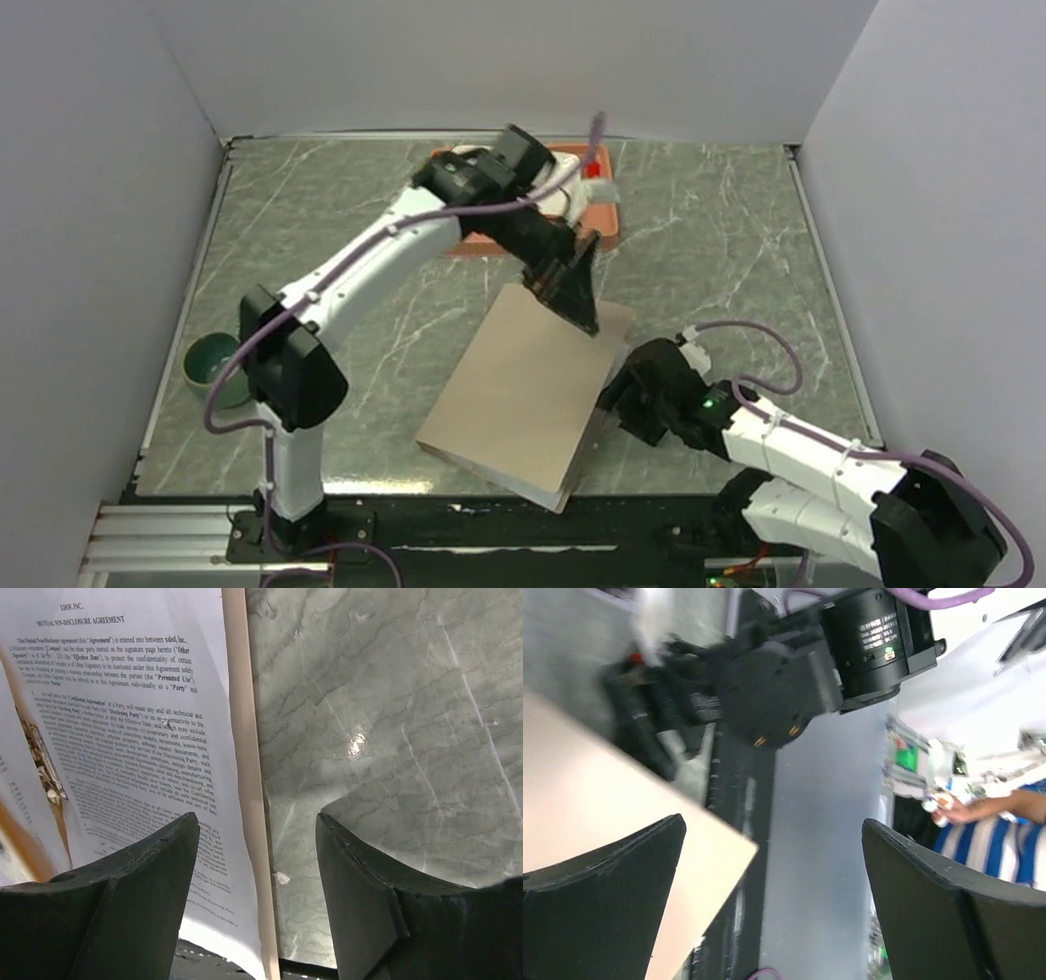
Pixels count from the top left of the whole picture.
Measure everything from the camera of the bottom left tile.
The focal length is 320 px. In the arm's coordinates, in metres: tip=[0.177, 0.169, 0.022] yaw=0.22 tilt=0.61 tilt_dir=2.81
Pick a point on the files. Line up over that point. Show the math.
Files: pixel (122, 710)
Where the gripper would land: (273, 804)
Gap right in the image ≈ -0.100 m
Gap up in the image ≈ 0.031 m
Image right, in the arm's axes = (cos(yaw), sin(yaw)) = (cos(0.22), sin(0.22)) = (0.976, 0.218)
Image up, in the arm's axes = (-sin(yaw), cos(yaw)) = (-0.218, 0.976)
Move = gap right · image right + gap up · image up = -0.100 · (0.976, 0.218) + 0.031 · (-0.218, 0.976) = (-0.104, 0.008) m
Target = tip + move = (0.177, 0.169) + (-0.104, 0.008) = (0.073, 0.177) m
Distance to move = √((-0.104)² + 0.008²) = 0.104 m
Already lined up (within 0.02 m)? 0.104 ≥ 0.02, so no
